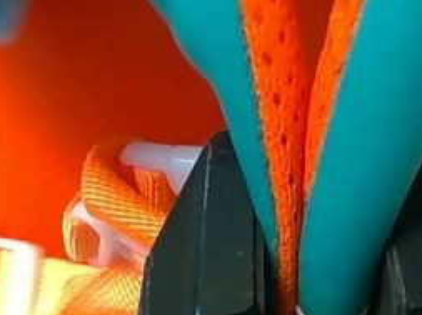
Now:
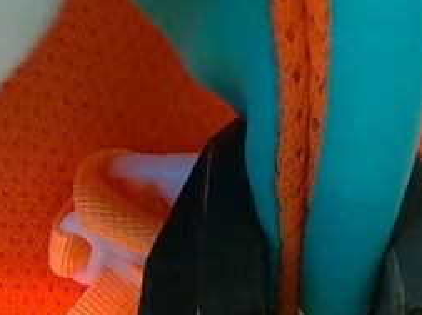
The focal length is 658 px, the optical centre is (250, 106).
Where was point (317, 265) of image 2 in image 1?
moved
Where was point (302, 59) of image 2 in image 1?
moved
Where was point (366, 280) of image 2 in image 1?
on the gripper
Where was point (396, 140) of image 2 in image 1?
moved
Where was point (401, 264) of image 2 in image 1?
on the gripper
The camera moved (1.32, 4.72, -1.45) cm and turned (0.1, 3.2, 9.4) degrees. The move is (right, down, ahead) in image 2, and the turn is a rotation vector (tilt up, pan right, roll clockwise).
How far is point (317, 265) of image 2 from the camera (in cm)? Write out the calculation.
In image 1: it moved, so can't triangulate
Depth ~ 8.8 cm
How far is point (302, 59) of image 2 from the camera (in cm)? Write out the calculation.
In image 1: it moved, so can't triangulate
Depth ~ 7.6 cm
